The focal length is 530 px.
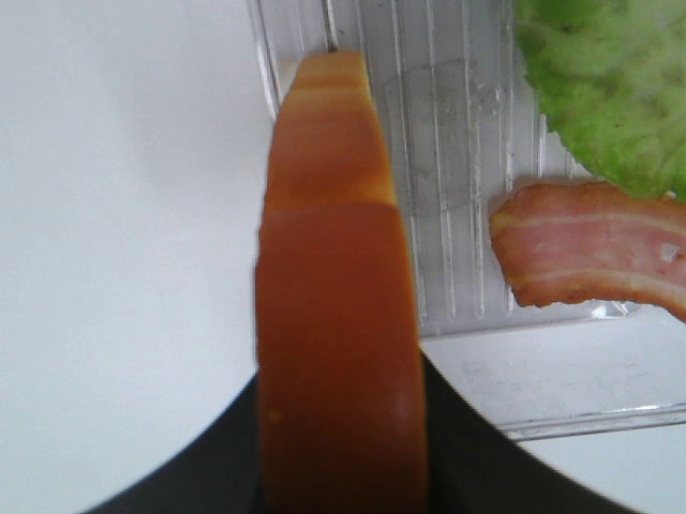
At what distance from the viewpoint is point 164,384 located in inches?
8.73

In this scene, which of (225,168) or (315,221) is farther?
(225,168)

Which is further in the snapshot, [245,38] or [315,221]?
[245,38]

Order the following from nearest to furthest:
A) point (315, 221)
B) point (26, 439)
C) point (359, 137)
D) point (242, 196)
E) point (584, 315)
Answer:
1. point (315, 221)
2. point (359, 137)
3. point (242, 196)
4. point (584, 315)
5. point (26, 439)

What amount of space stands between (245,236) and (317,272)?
138 mm

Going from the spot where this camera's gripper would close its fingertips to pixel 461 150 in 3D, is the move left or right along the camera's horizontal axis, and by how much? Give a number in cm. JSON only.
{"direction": "right", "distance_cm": 4.2}

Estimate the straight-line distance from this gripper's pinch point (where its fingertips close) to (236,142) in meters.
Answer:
0.095

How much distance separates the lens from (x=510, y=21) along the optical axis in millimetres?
169

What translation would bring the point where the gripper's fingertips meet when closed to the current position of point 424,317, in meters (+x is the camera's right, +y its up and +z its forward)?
(0.034, -0.002, 0.091)

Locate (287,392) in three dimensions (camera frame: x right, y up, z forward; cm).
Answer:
(-0.6, -1.8, 6.1)

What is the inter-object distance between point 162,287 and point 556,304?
0.153m

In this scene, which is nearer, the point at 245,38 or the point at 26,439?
the point at 245,38

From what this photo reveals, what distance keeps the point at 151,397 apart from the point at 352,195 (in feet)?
0.617

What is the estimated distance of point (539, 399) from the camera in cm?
18.2

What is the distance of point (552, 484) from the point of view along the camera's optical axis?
0.212 ft

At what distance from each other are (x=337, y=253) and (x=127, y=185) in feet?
0.480

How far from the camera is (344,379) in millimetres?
61

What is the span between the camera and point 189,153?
0.184 metres

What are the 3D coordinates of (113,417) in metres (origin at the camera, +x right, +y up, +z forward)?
(-0.097, -0.078, 0.228)

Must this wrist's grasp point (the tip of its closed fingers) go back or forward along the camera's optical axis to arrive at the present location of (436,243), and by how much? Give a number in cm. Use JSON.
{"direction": "forward", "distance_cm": 7.8}

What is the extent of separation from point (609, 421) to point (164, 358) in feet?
0.540

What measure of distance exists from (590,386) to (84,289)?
18.7 centimetres

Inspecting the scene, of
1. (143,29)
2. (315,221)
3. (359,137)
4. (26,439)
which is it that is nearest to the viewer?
(315,221)

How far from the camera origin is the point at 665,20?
0.155 meters

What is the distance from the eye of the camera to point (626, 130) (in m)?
0.167

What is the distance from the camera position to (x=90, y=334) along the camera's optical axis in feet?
0.693

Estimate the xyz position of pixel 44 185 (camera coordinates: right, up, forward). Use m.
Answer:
(-0.104, 0.017, 0.187)
